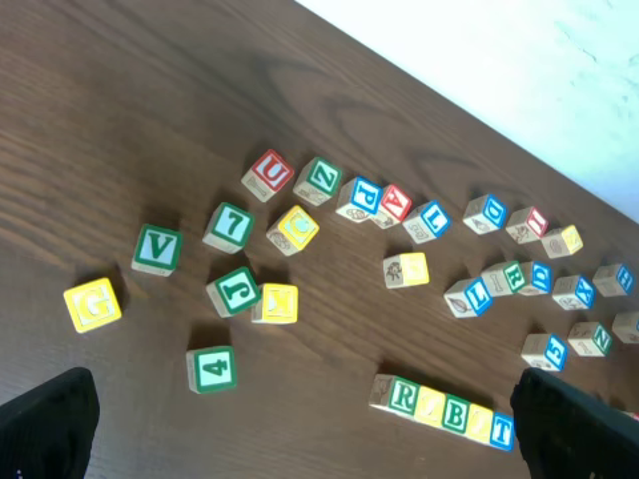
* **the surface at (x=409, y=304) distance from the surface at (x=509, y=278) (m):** 0.119
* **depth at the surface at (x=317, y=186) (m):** 0.392
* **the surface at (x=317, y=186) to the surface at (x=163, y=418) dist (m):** 0.228
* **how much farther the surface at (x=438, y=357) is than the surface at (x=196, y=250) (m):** 0.088
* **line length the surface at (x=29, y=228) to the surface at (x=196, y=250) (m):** 0.123
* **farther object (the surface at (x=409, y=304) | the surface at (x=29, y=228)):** surface at (x=409, y=304)
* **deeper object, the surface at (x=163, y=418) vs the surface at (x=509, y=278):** surface at (x=509, y=278)
